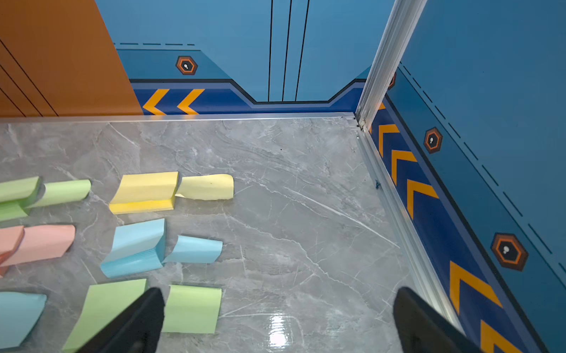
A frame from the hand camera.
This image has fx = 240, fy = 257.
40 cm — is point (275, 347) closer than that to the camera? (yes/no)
Yes.

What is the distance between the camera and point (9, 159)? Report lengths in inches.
18.5 in from the camera.

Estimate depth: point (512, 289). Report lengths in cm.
Depth: 32.6 cm.

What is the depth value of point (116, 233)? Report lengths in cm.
The camera is 39.4 cm from point (116, 233).

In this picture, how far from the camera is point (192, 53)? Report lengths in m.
Estimated at 0.501 m.

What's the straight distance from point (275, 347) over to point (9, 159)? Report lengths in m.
I'd say 0.611 m.

